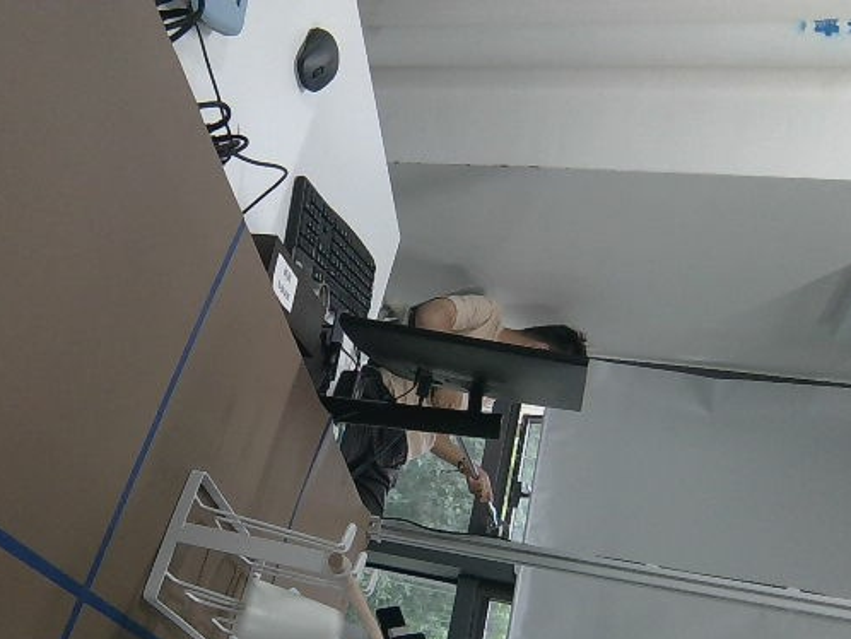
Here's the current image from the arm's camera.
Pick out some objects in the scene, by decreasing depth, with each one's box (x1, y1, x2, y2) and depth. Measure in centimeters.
- black keyboard: [285, 176, 376, 316]; 125.9 cm
- black computer mouse: [296, 27, 338, 92]; 113.6 cm
- black computer monitor: [325, 316, 588, 437]; 108.6 cm

